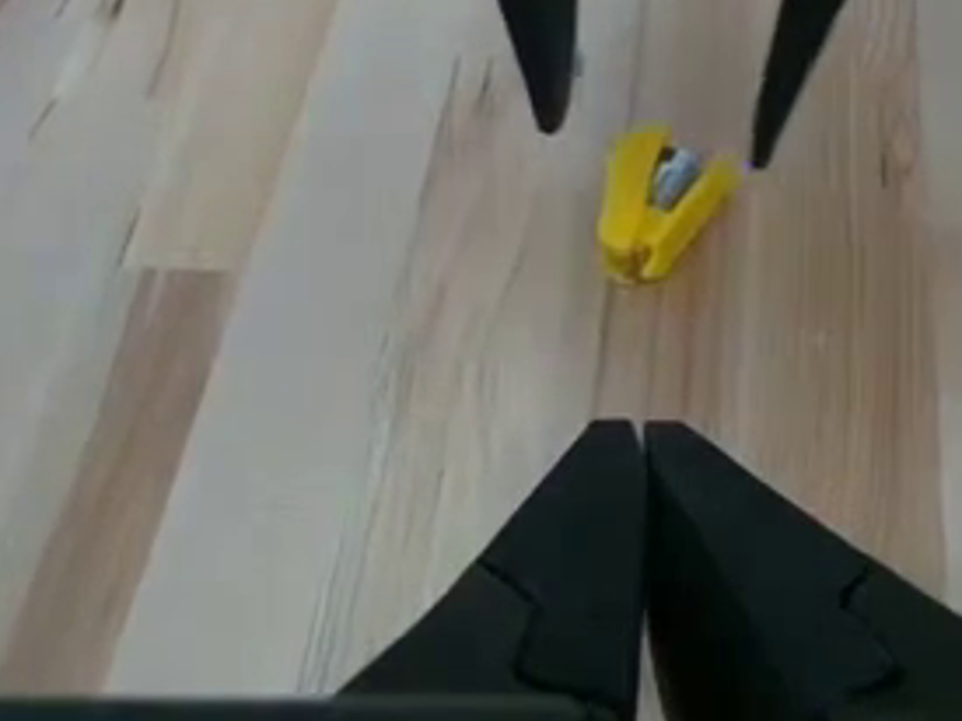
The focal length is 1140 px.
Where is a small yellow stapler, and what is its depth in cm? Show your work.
Location: (666, 187)
Edge pixels: (619, 277), (682, 151)
Size in pixels = √((682 - 619)² + (277 - 151)²) = 141 px
Actual size ≈ 3.5 cm
Distance from the camera = focal length × actual size / size in pixels = 1140 × 3.5 / 141 = 28.3 cm
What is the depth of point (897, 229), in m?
0.28
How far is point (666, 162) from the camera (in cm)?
28.5
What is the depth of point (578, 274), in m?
0.29
